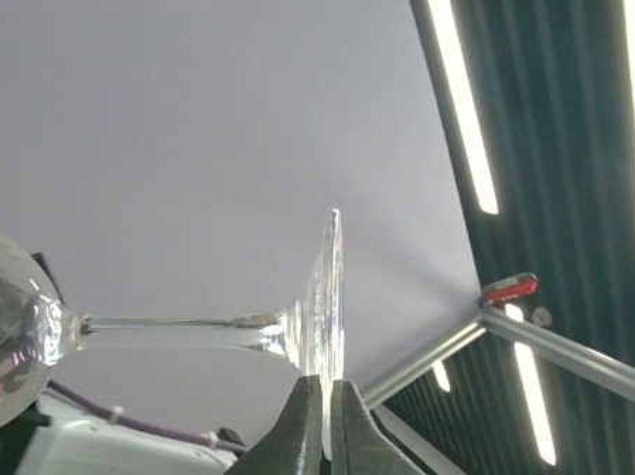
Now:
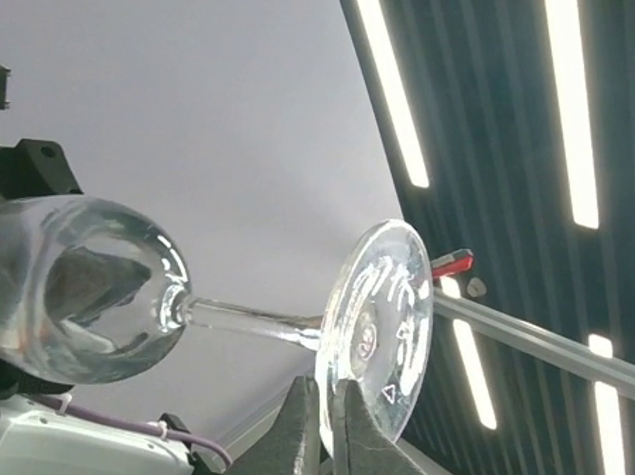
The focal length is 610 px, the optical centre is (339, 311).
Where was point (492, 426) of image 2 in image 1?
[552, 459]
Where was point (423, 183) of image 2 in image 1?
[492, 208]
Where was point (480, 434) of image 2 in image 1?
[539, 468]
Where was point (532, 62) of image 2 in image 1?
[609, 88]
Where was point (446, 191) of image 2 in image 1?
[514, 215]
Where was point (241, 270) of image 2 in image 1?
[307, 281]
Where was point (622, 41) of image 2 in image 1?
out of view
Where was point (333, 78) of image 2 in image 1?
[405, 100]
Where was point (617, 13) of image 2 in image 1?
out of view
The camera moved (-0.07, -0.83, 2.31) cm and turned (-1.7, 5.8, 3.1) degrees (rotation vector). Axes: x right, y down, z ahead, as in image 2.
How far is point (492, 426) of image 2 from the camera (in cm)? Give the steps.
In image 1: (552, 459)
Lens distortion: small
Without the rotation = (552, 459) rotated by (1.7, -5.8, -3.1) degrees = (491, 426)
Parallax in x = 491 - 492 = -1 px, too small to triangulate
Depth: about 422.6 cm
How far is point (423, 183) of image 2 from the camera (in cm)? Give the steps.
In image 1: (492, 208)
Lens distortion: small
Without the rotation = (492, 208) rotated by (1.7, -5.8, -3.1) degrees = (422, 185)
Parallax in y = 185 - 183 = 2 px, too small to triangulate
Depth: about 314.7 cm
